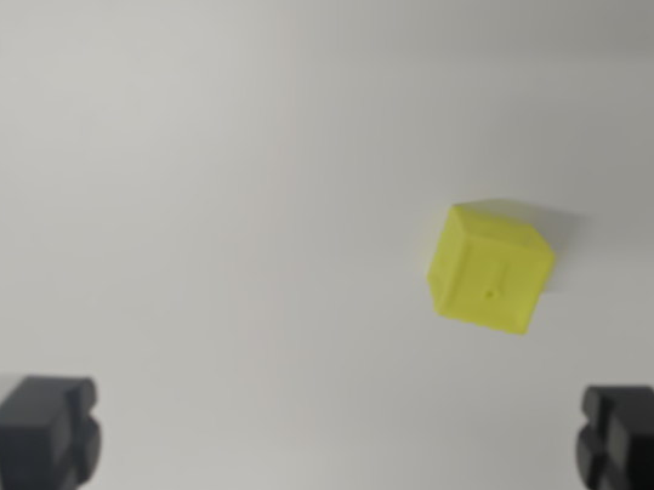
Depth estimate for the surface at (125, 370), please. Reply in plain English.
Close to 44 cm.
What is the depth value of the small yellow cube at (490, 269)? Reply in plain English.
About 35 cm from the camera.
